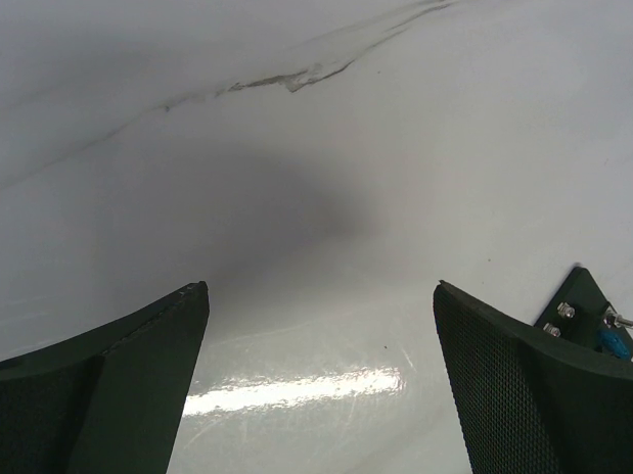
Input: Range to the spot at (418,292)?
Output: ~194 millimeters
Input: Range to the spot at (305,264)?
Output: ~171 millimeters
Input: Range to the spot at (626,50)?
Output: ~235 millimeters
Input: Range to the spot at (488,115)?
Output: ~200 millimeters
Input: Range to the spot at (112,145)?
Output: ~139 millimeters
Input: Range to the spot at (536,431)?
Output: ~72 millimeters
